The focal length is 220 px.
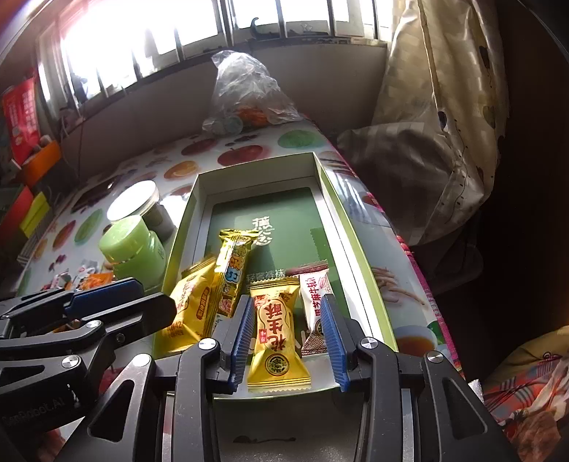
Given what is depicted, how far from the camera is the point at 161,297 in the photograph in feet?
0.326

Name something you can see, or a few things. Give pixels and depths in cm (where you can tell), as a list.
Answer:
- long gold bar (233, 264): 17.5 cm
- white-red packet (315, 297)
- yellow peanut-candy packet (277, 333): 12.7 cm

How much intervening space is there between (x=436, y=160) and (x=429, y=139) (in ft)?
0.171

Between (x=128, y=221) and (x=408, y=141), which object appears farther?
(x=408, y=141)

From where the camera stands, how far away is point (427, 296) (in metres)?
0.151

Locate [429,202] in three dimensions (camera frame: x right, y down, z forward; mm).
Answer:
(331, -70, 434)

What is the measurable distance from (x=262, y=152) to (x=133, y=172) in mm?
332

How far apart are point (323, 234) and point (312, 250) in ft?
0.071

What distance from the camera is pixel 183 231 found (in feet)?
0.664

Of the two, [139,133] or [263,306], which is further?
[139,133]

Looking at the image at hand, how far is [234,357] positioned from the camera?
0.238 ft

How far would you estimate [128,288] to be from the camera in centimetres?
12.1

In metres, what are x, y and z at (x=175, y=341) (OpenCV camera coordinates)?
(-0.072, 0.072, 0.122)

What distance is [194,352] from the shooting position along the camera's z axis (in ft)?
0.230

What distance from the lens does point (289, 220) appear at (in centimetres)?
22.9

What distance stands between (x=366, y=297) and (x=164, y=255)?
190 mm

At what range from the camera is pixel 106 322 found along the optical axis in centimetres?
7.2

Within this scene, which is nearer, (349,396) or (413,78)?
(349,396)
